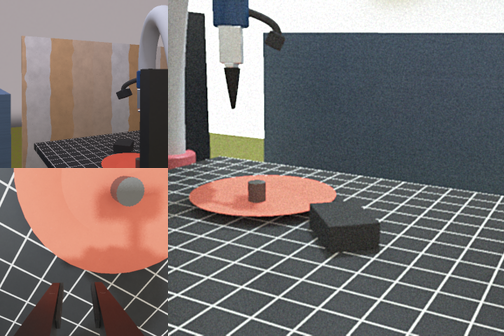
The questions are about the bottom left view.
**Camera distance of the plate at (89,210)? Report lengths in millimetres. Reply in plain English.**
Relative to the camera, the plate at (89,210) sits at a depth of 238 mm.

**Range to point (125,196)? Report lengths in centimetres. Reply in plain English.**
The range from the camera to point (125,196) is 20.4 cm.

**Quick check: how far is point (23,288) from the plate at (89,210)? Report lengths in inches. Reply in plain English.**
The distance separating point (23,288) and the plate at (89,210) is roughly 5.7 in.

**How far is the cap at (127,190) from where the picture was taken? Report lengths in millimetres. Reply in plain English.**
The cap at (127,190) sits 202 mm from the camera.

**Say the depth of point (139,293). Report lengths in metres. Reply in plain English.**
From the lens, point (139,293) is about 0.297 m away.

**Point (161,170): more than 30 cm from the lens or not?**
no

